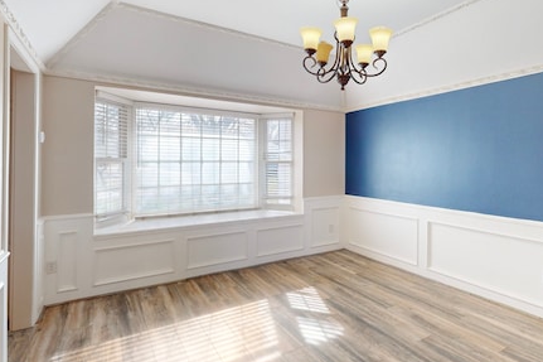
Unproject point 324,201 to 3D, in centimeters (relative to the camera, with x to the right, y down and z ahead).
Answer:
(81, 28, 464)

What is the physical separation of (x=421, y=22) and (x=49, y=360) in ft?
13.0

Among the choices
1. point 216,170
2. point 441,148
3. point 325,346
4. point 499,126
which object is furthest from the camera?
point 216,170

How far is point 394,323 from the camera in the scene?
2.65m

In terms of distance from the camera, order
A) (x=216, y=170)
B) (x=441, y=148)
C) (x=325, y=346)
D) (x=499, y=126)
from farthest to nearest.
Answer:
(x=216, y=170) > (x=441, y=148) > (x=499, y=126) > (x=325, y=346)

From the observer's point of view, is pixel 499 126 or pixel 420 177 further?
pixel 420 177

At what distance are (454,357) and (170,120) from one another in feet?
12.4

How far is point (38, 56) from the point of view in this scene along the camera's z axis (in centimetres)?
264

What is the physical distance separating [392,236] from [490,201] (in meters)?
1.32

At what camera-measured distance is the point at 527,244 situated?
2.74 m

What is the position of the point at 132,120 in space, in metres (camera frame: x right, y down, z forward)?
(-1.63, -0.74, 3.91)

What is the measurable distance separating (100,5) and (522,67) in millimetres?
3668

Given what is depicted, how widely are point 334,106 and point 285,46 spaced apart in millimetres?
1424

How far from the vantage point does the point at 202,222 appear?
390 centimetres

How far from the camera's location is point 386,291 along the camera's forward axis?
10.8ft

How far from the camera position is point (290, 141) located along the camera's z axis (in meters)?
4.60

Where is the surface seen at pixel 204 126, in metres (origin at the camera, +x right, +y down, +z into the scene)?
(-0.88, -0.75, 4.36)

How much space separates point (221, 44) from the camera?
323 cm

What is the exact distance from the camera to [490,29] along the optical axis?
2485 mm

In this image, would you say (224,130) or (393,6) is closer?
(393,6)

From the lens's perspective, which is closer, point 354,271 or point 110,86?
point 110,86

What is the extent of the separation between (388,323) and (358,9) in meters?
2.70

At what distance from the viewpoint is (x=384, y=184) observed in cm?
415
